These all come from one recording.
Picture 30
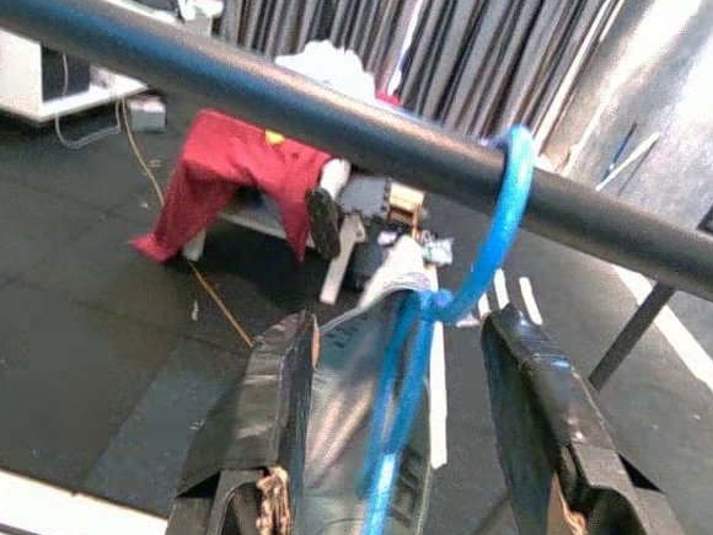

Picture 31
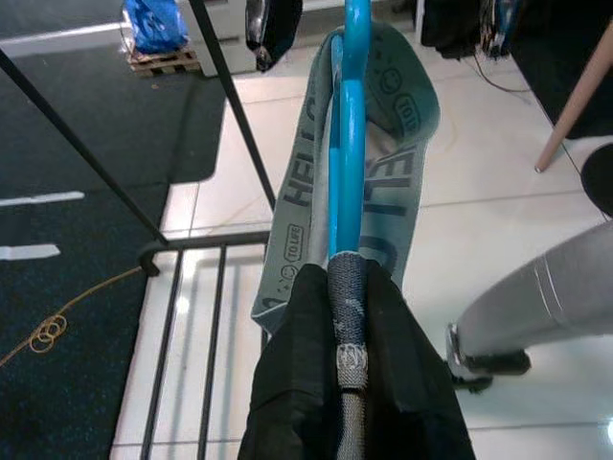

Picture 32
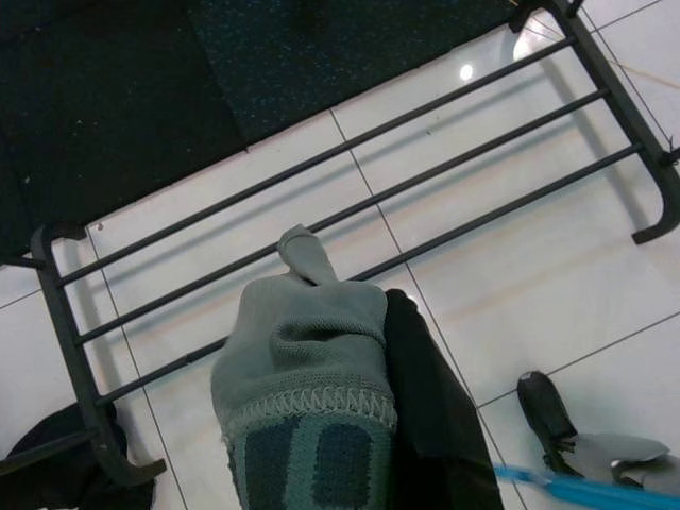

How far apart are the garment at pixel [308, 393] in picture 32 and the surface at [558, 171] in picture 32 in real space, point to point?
Approx. 0.849 m.

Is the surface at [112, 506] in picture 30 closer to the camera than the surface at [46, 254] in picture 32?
No.

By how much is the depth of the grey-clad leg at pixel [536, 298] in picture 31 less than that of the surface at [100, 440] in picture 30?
0.529 m.

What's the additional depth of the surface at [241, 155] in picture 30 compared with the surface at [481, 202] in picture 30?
Approx. 1.071 m.

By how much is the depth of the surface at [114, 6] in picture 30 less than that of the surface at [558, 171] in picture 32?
0.651 m.

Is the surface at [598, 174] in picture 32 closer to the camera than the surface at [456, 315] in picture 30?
No.

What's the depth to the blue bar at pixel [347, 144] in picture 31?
Approx. 0.104 m.

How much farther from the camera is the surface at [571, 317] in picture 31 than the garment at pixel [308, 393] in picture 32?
0.321 m.

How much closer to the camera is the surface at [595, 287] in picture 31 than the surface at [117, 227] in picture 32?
0.471 m.

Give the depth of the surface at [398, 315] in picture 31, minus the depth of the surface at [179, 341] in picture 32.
-0.717 m.

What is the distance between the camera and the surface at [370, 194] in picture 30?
Approx. 1.317 m.

